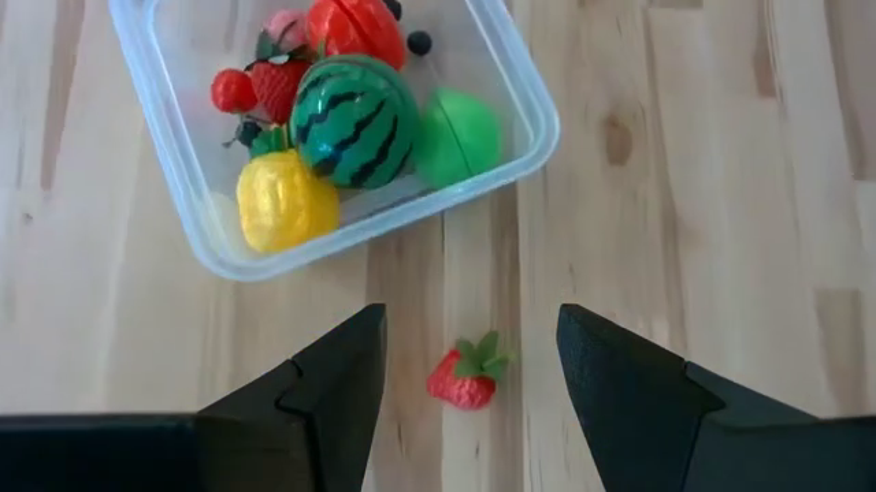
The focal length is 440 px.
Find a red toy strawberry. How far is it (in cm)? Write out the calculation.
Location: (460, 383)
Edges: (452, 403), (483, 338)
Size in pixels = √((483 - 452)² + (403 - 338)²) = 72 px
Physical size ≈ 4.0 cm
Distance = focal length × physical size / size in pixels = 440 × 4.0 / 72 = 24.4 cm
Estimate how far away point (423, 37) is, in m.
0.279
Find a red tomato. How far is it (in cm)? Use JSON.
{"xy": [351, 25], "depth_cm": 22.7}
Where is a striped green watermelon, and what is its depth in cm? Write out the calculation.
Location: (353, 127)
Edges: (338, 185), (371, 58)
Size in pixels = √((371 - 338)² + (185 - 58)²) = 131 px
Physical size ≈ 6.3 cm
Distance = focal length × physical size / size in pixels = 440 × 6.3 / 131 = 21.2 cm
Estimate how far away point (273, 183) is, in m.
0.216
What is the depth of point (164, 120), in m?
0.260
